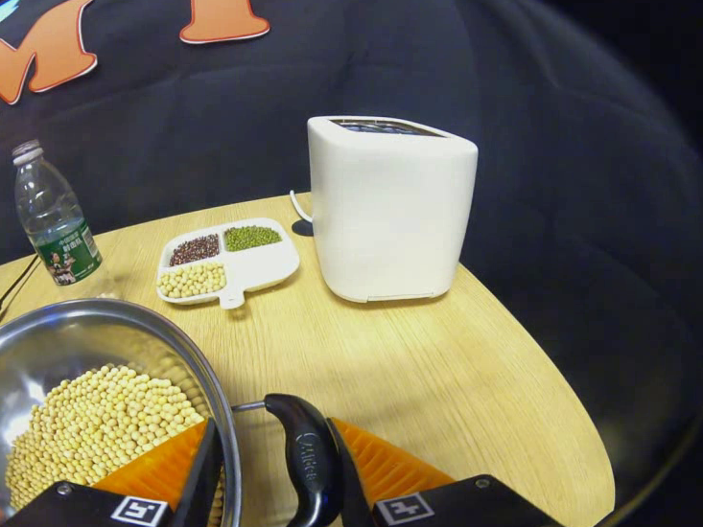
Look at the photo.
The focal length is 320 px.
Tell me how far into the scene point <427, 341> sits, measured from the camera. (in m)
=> approximately 0.237 m
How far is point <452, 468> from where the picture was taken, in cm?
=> approximately 14.2 cm
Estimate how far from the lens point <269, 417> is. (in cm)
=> approximately 17.1 cm
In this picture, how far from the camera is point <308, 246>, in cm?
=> approximately 36.4 cm
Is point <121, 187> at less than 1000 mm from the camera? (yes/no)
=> yes
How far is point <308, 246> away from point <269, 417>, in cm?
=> approximately 23.6 cm
